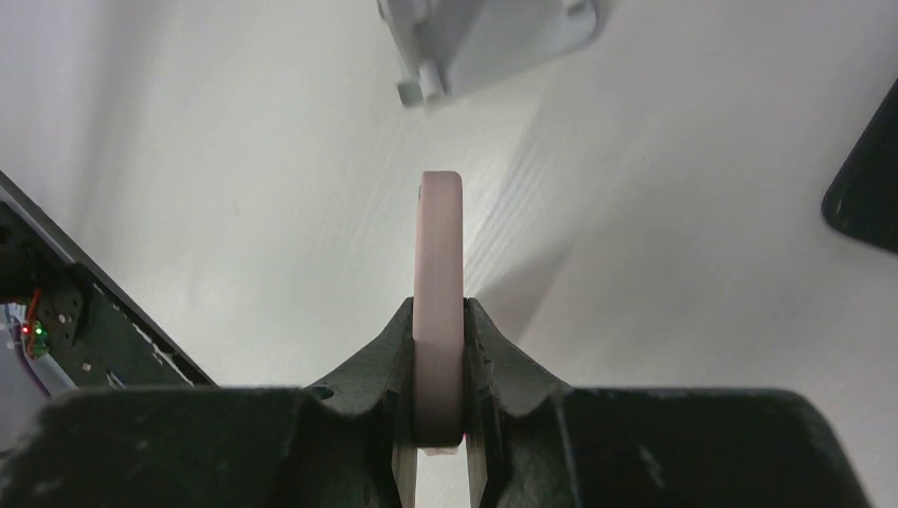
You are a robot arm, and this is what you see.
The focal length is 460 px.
- Let's figure out how wide the pink-cased phone is. Reply in plain English.
- The physical width of the pink-cased phone comes out to 1.2 cm.
- I'm curious how long the pink-cased phone is. Reply in plain English.
- Taking its longest dimension, the pink-cased phone measures about 6.9 cm.
- depth of the pink-cased phone
Reply in plain English.
- The estimated depth of the pink-cased phone from the camera is 11.0 cm.
